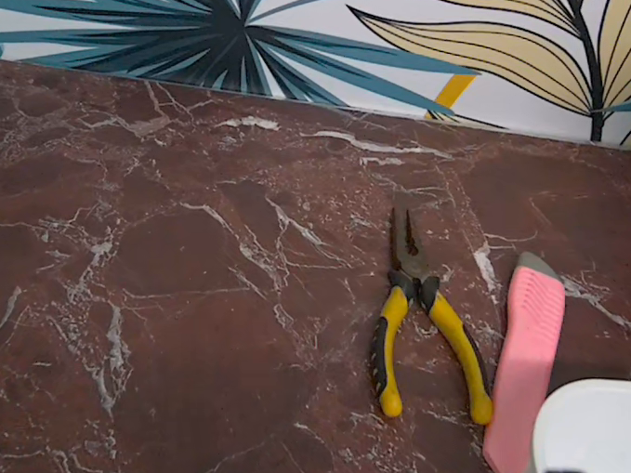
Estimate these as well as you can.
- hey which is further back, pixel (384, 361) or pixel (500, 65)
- pixel (500, 65)
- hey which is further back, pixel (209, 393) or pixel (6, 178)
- pixel (6, 178)
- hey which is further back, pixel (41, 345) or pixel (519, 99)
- pixel (519, 99)
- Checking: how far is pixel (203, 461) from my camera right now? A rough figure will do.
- approx. 34 centimetres
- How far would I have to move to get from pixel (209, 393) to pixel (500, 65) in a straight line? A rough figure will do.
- approx. 39 centimetres
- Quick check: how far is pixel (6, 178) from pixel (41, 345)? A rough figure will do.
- approx. 14 centimetres
